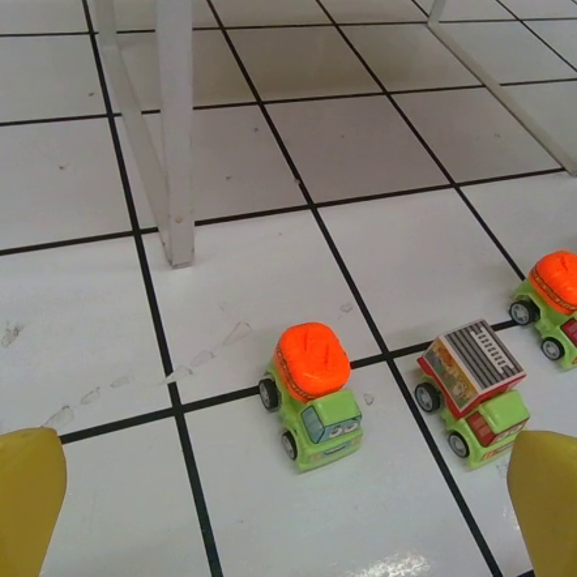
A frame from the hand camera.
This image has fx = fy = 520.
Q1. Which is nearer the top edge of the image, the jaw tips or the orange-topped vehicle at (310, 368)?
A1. the orange-topped vehicle at (310, 368)

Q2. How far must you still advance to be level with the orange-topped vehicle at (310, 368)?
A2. roughly 90 millimeters

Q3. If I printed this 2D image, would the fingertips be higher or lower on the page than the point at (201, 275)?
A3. lower

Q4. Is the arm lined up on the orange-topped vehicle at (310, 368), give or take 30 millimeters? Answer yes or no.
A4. no

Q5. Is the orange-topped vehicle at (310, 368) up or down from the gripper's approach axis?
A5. down

